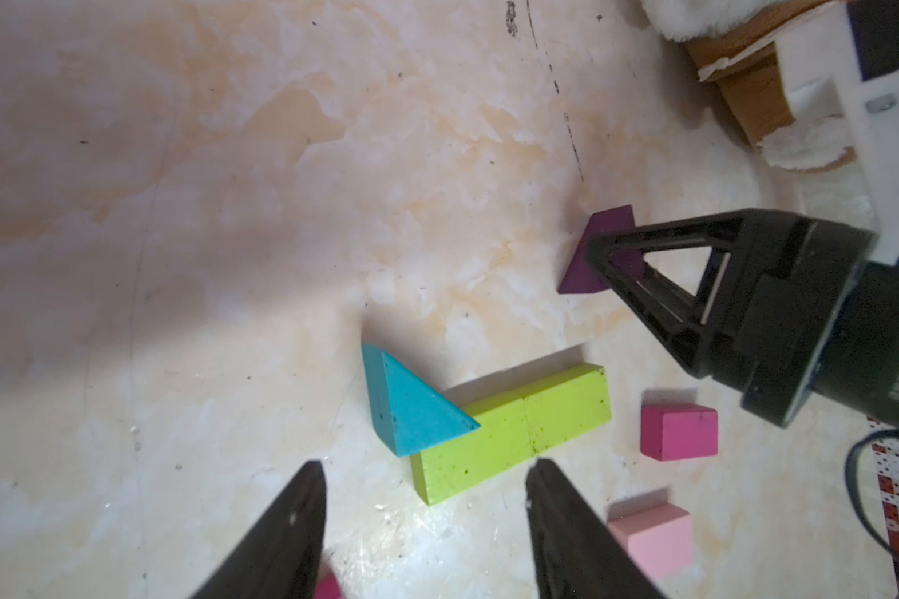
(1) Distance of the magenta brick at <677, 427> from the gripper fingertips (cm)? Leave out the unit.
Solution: 22.7
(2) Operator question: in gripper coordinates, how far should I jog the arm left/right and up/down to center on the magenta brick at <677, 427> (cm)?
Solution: right 16.2, down 11.1
